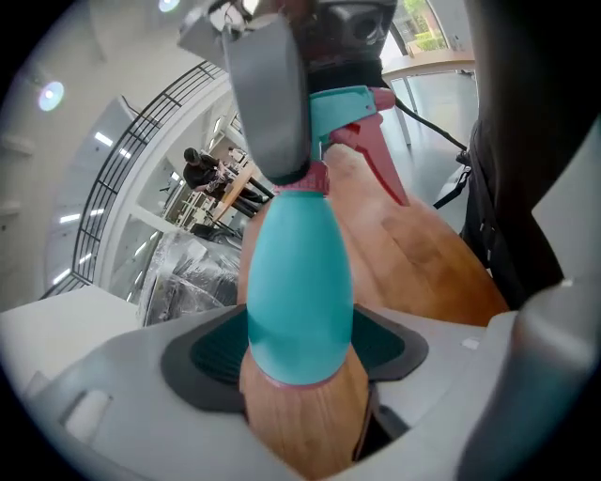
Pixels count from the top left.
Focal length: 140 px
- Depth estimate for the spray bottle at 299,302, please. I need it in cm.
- Roughly 6.3 centimeters.
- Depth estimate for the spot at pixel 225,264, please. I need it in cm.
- Roughly 65.9 centimeters.
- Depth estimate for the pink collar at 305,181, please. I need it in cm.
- Roughly 6.6 centimeters.
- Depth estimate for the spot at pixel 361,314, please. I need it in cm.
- Roughly 6.7 centimeters.
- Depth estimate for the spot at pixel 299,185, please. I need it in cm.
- Roughly 6.6 centimeters.
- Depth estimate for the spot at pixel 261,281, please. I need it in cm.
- Roughly 6.8 centimeters.
